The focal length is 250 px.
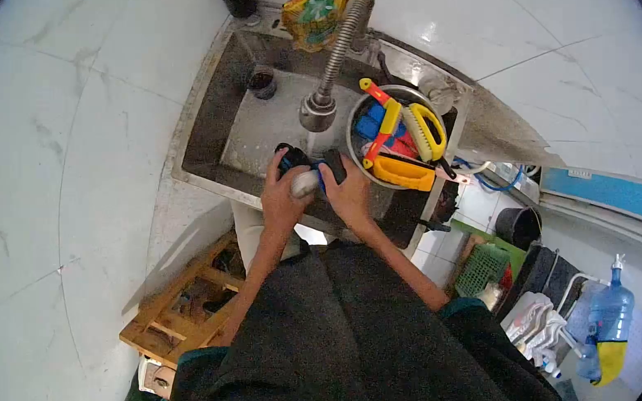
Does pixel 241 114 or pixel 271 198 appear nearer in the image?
pixel 271 198

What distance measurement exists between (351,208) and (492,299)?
0.73m

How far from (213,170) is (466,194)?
50.67 inches

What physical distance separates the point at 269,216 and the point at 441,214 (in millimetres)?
1092

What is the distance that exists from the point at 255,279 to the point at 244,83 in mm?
500

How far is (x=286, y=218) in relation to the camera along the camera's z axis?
17.60 inches

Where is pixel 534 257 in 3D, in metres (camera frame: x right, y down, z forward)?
(0.773, 0.183, 0.652)

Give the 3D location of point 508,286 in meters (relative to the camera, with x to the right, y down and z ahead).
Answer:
(0.683, 0.293, 0.690)

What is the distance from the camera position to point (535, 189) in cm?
110.3

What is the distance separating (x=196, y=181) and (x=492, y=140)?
3.182 feet

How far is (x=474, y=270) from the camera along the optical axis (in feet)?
3.63

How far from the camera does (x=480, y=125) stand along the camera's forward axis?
704 mm

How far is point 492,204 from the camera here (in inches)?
49.64

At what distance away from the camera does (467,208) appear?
1.29 meters

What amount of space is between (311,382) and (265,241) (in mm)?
252

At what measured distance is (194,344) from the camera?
0.49 meters

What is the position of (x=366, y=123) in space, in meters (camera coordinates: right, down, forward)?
(0.091, -0.157, 0.488)

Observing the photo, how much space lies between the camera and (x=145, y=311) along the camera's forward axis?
503 mm

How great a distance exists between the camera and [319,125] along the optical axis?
33.1cm
